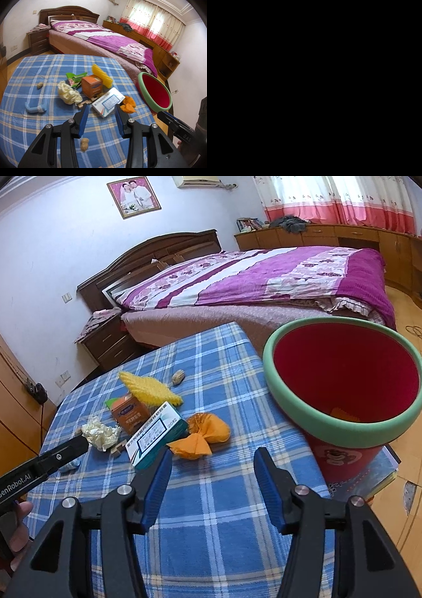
Query: the camera and the blue plaid cloth at pixel column 42, row 64 more than 10 cm apart?
Result: yes
Query: camera to the surface at column 95, row 141 longer than camera to the surface at column 43, row 61?
Result: no
Query: Is the distance from the camera to the surface at column 61, row 34 smaller than the distance from the camera to the surface at column 96, row 21?
Result: yes
Query: From where this photo was taken, how far away is the surface at column 72, row 33?
Result: about 95.7 cm
Query: What's the range from the camera to the surface at column 147, row 40?
Result: about 221.8 cm
